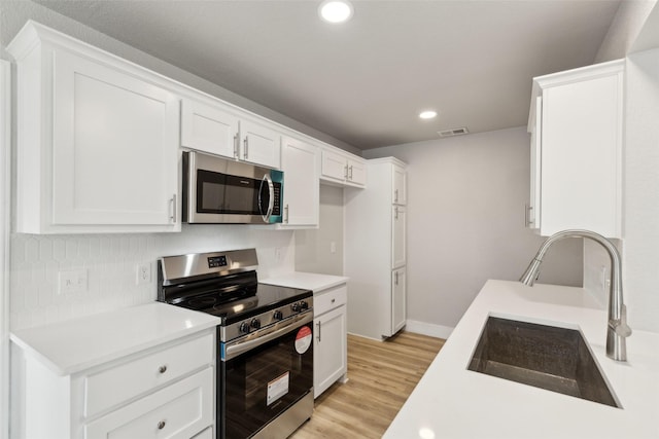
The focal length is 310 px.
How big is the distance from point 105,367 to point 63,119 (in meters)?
1.03

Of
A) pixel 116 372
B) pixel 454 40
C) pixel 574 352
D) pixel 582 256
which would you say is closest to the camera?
pixel 116 372

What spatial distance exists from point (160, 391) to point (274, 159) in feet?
5.24

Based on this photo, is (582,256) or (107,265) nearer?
(107,265)

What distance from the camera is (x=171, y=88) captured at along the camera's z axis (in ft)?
5.60

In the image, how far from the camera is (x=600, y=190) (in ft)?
4.78

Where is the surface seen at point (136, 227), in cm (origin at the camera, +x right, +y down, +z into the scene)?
(-97, 4, 157)

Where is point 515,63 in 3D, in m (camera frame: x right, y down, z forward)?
(1.22, -1.03, 2.05)

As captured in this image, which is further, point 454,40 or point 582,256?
point 582,256

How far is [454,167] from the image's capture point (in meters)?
3.80

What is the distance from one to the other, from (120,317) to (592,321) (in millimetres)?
2400

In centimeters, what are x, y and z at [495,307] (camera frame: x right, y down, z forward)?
(97, 52, 183)

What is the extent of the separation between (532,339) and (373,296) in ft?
7.32

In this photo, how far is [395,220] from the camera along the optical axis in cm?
373

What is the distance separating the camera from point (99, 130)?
4.71 feet

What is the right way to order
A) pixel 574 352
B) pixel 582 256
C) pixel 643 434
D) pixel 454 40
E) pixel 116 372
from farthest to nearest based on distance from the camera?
1. pixel 582 256
2. pixel 454 40
3. pixel 574 352
4. pixel 116 372
5. pixel 643 434

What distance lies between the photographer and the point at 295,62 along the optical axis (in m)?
2.04

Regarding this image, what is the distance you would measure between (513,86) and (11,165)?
3112 mm

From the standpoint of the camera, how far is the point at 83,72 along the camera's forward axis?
1.38 m

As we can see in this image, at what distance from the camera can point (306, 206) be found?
107 inches

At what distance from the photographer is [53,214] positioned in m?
1.29

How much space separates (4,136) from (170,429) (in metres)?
1.48

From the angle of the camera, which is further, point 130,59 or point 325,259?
point 325,259
